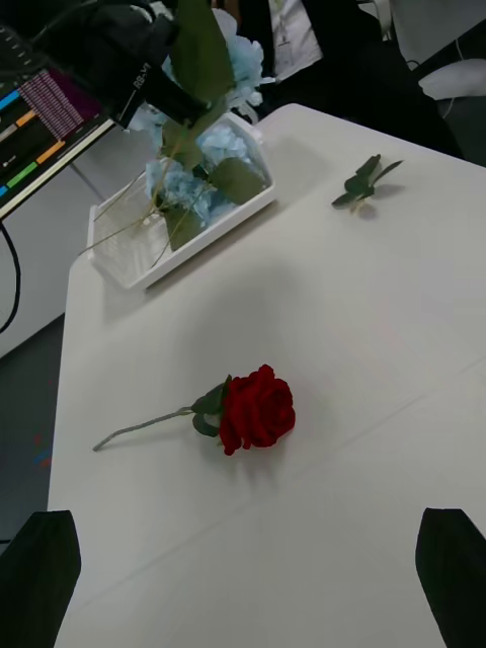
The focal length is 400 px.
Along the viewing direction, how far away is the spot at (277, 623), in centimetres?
30.8 cm.

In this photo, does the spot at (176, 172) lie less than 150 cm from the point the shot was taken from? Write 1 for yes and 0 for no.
1

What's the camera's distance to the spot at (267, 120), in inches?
39.8 in.

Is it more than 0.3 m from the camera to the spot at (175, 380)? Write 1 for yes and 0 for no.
1

